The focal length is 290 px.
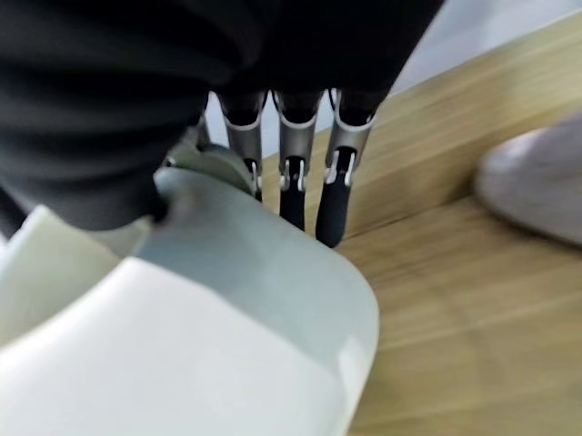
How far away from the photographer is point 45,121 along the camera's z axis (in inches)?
1.80

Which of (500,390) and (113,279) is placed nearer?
(113,279)

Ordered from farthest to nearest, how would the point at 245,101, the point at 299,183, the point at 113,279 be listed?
the point at 299,183 > the point at 245,101 > the point at 113,279

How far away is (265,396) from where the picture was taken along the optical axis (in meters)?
0.074

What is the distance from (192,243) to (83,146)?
0.034 m

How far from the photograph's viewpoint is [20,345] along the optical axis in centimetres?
6.6

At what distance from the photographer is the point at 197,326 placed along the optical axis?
7.1 cm

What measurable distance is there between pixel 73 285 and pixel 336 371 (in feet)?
0.278

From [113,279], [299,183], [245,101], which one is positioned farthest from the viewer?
[299,183]

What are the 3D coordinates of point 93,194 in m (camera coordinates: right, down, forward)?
(-0.040, -0.008, 0.062)

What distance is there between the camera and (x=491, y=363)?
135mm

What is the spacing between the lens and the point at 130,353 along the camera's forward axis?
2.52 inches

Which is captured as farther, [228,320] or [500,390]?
[500,390]

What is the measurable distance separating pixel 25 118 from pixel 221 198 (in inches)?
1.91

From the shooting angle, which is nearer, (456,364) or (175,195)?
(175,195)

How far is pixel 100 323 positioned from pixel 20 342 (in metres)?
0.024

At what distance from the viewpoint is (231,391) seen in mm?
70

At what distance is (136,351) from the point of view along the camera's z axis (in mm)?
65

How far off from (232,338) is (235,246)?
2.5cm

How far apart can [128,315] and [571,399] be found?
16.3 centimetres

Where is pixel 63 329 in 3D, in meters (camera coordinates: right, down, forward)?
(-0.048, 0.022, 0.064)

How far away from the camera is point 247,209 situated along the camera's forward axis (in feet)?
0.295

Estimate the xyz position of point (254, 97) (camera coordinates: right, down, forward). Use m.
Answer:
(-0.009, -0.051, 0.109)
